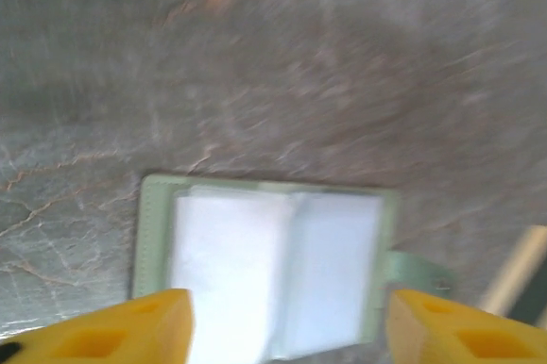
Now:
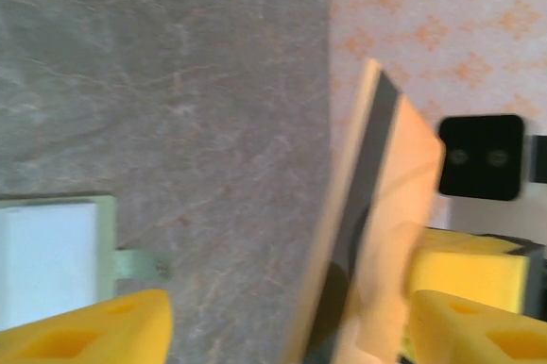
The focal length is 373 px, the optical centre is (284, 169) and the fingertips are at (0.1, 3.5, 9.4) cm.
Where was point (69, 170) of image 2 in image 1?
[360, 159]
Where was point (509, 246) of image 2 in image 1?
out of view
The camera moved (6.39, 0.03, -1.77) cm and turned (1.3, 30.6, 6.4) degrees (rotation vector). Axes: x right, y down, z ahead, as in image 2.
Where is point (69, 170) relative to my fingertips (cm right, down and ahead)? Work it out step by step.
Same point in image 1: (360, 159)
Lens distortion: small
Corrected for the turn = (360, 159) rotated by (-1.3, -30.6, -6.4) degrees = (154, 170)
Parallax in x = 154 − 69 = 85 px
Pixels from centre = 154 − 284 = -130 px
Depth = (focal length × move right − pixels from centre × move ahead) ÷ parallax = (373 × 6.39 − (-130) × (-1.77)) ÷ 85 = (2383.47 − 230.1) ÷ 85 = 2153.37 ÷ 85 = 25.3 cm
Right of the camera = (x − centre x) × depth ÷ focal length = (69 − 284) × 25.3 ÷ 373 = -14.6 cm
Down from the camera = (y − centre y) × depth ÷ focal length = (170 − 169) × 25.3 ÷ 373 = 0.1 cm
Offset = (right, down, depth) − fingertips = (-14.6, 0.1, 25.3) − (0.1, 3.5, 9.4) = (-14.7, -3.4, 15.9) cm
Is that point where the fingertips would close? no
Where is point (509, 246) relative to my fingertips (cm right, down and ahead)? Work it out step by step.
Same point in image 1: out of view, so can't triangulate
Depth ≈ 13.0 cm
Right of the camera = (x − centre x) × depth ÷ focal length = (509 − 284) × 13.0 ÷ 373 = 7.8 cm
Down from the camera = (y − centre y) × depth ÷ focal length = (246 − 169) × 13.0 ÷ 373 = 2.7 cm
Offset = (right, down, depth) − fingertips = (7.8, 2.7, 13.0) − (0.1, 3.5, 9.4) = (7.7, -0.8, 3.6) cm
Is that point where the fingertips would close? no
